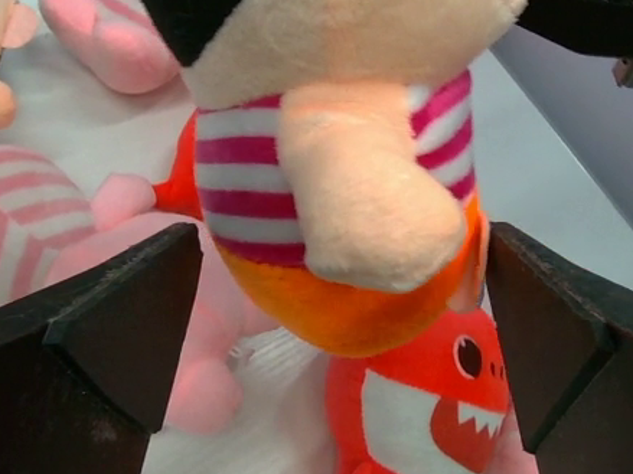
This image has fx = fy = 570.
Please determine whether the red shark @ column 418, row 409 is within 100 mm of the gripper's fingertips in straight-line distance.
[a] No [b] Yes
[a] No

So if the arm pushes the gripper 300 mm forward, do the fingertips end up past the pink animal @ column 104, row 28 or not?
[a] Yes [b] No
[a] Yes

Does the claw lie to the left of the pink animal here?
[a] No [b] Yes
[a] No

